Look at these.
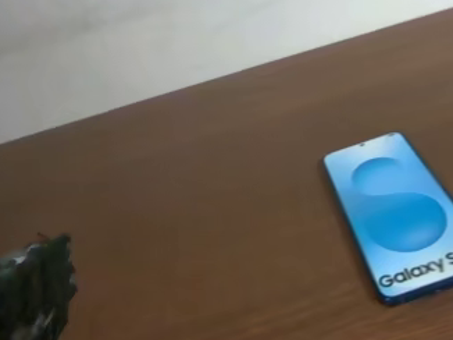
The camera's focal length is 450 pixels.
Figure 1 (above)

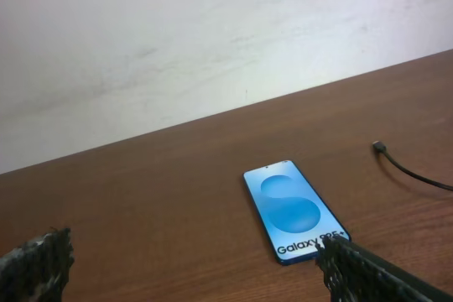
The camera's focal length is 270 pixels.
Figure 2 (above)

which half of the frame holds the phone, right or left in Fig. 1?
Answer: right
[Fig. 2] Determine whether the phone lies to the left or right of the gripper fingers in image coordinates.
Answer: right
